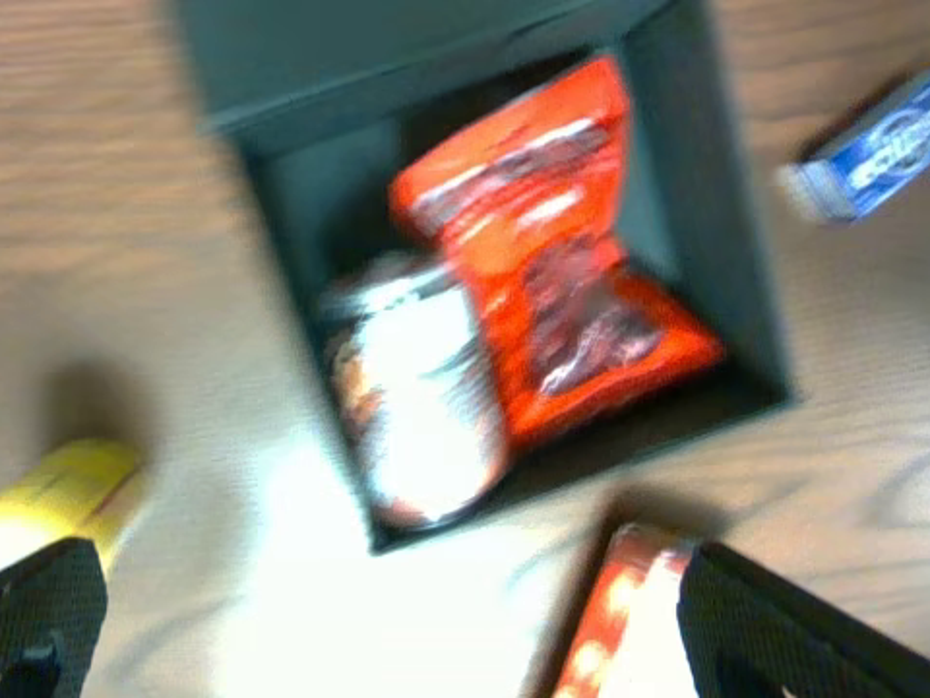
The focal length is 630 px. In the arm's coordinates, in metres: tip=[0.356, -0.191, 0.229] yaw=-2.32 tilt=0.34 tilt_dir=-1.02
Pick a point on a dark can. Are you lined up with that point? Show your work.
Dark can: pixel (405, 351)
Spot straight below the gripper: (345, 377)
Gap right in the image ≈ 0.024 m
Gap up in the image ≈ 0.011 m
Image right, in the arm's axes = (cos(yaw), sin(yaw)) = (cos(-2.32), sin(-2.32)) = (-0.681, -0.732)
Image up, in the arm's axes = (-sin(yaw), cos(yaw)) = (0.732, -0.681)
Move = gap right * image right + gap up * image up = 0.024 * (-0.681, -0.732) + 0.011 * (0.732, -0.681) = (-0.008, -0.025) m
Goal = tip + move = (0.356, -0.191) + (-0.008, -0.025) = (0.348, -0.216) m
Distance to move = sqrt((-0.008)^2 + (-0.025)^2) = 0.026 m
Lined up (within 0.02 m)? 0.026 >= 0.02, so no
